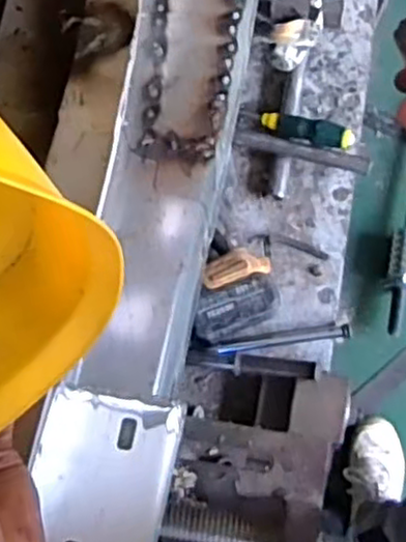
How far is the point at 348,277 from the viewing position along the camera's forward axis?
1.51 m

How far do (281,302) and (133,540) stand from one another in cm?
52.2

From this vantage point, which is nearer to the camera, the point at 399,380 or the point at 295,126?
the point at 295,126

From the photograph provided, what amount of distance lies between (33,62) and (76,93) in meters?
0.15

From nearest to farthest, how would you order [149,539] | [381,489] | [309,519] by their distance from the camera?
[149,539], [309,519], [381,489]

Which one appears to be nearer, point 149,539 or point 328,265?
point 149,539

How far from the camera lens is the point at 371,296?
1.49 m

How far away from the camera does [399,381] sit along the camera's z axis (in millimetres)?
1434

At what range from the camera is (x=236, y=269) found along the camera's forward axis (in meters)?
0.89

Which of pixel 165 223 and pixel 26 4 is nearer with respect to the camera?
pixel 165 223

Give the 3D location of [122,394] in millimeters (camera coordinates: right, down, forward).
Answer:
(-52, 81, 486)

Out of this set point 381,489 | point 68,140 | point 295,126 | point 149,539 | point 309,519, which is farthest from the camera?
point 381,489

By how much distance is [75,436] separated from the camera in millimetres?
477

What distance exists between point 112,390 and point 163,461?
5.7 cm

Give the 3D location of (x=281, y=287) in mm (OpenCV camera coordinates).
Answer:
(106, 22, 961)

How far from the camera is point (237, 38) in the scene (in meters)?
0.52

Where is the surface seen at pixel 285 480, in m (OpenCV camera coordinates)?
(0.076, 0.191, 0.668)

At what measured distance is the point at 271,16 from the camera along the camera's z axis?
103.0 cm

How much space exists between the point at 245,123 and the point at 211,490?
53.5cm

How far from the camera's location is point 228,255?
2.981 feet

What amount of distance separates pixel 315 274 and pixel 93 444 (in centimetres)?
54.1

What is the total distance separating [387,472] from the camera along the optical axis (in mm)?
1334

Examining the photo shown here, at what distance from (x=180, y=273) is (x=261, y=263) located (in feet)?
1.30
